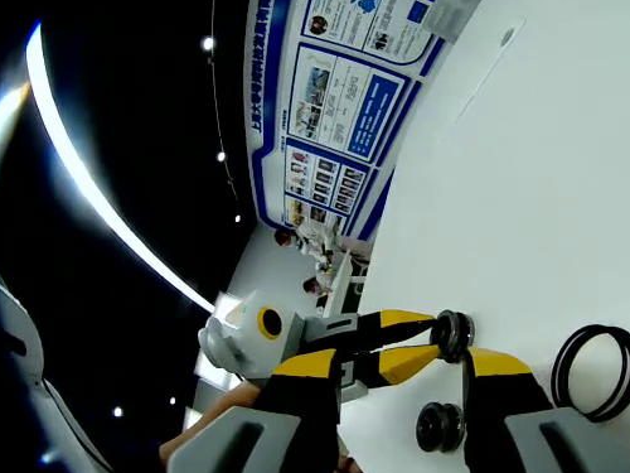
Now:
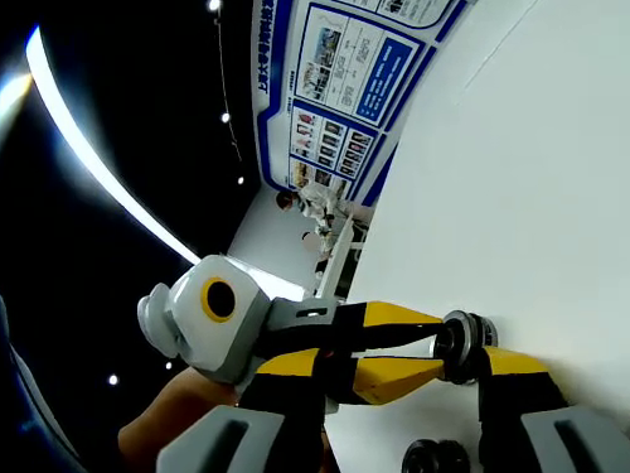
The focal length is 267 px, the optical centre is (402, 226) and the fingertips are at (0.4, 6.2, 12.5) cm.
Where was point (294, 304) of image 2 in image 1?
[323, 320]
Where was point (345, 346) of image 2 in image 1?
[367, 346]
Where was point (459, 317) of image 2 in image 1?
[447, 314]
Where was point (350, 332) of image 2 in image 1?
[369, 333]
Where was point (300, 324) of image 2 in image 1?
[331, 334]
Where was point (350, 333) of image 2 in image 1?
[369, 334]
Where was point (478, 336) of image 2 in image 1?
[462, 328]
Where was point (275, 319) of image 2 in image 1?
[310, 333]
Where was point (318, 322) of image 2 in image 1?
[345, 330]
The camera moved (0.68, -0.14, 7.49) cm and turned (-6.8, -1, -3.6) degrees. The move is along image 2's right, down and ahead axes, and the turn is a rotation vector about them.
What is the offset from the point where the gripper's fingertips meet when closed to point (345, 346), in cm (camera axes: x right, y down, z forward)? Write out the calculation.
Same point in image 1: (367, 346)
Lens distortion: small
Corrected for the turn = (367, 346) rotated by (6.8, 1, 3.6) degrees = (367, 307)
Parallax in y = 307 - 346 = -39 px
Pixels from centre = 307 - 226 = 81 px
Depth = (focal length * move down - pixels from centre * move ahead) / parallax = (267 * (-0.14) - 81 * 7.49) / (-39) = (-37.38 - 606.69) / (-39) = -644.07 / (-39) = 16.5 cm
Right of the camera ~ -3.8 cm
Down from the camera ~ 8.1 cm
From the fingertips = (right, down, depth) - fingertips = (-3.8, 8.1, 16.5) - (0.4, 6.2, 12.5) = (-4.2, 1.9, 4.0) cm
Would closing now pinch that exact spot? no
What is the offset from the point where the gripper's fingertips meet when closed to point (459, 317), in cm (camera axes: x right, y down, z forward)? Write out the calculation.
Same point in image 1: (447, 314)
Lens distortion: small
Corrected for the turn = (447, 314) rotated by (6.8, 1, 3.6) degrees = (446, 283)
Parallax in y = 283 - 317 = -34 px
Pixels from centre = 283 - 226 = 57 px
Depth = (focal length * move down - pixels from centre * move ahead) / parallax = (267 * (-0.14) - 57 * 7.49) / (-34) = (-37.38 - 426.93) / (-34) = -464.31 / (-34) = 13.7 cm
Right of the camera ~ 3.1 cm
Down from the camera ~ 4.9 cm
From the fingertips = (right, down, depth) - fingertips = (3.1, 4.9, 13.7) - (0.4, 6.2, 12.5) = (2.7, -1.3, 1.2) cm
Would closing now pinch that exact spot? maybe
